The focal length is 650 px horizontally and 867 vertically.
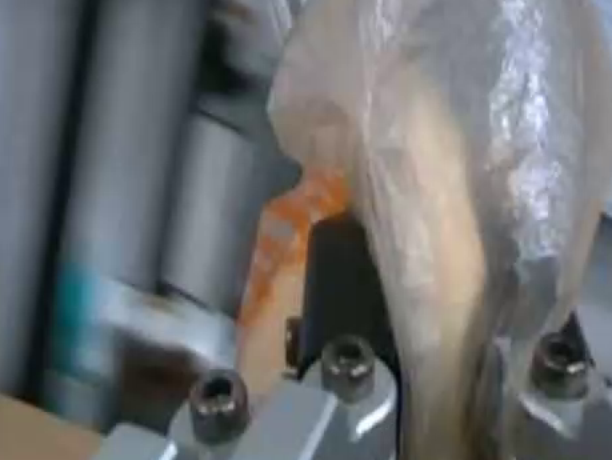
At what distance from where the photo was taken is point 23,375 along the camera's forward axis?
0.801 m

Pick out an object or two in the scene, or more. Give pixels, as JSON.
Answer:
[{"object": "wrapped ball", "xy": [451, 131]}]

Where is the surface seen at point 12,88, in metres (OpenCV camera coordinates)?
(-0.328, -0.120, 0.757)

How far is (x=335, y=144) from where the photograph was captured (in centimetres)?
12.5

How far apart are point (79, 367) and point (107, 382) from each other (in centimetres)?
6.1

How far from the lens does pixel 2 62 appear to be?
2.373 ft

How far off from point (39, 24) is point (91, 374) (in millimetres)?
399

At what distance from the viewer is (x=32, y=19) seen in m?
0.750

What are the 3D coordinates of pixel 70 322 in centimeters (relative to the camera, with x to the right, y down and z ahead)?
(-29.6, 8.6, 84.9)

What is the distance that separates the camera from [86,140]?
0.754 meters

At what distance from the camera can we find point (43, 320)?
0.799m

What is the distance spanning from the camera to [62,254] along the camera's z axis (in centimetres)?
78.8

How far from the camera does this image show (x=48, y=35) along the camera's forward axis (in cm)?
78.7

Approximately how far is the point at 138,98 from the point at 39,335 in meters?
0.314

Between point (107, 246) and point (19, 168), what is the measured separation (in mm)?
235
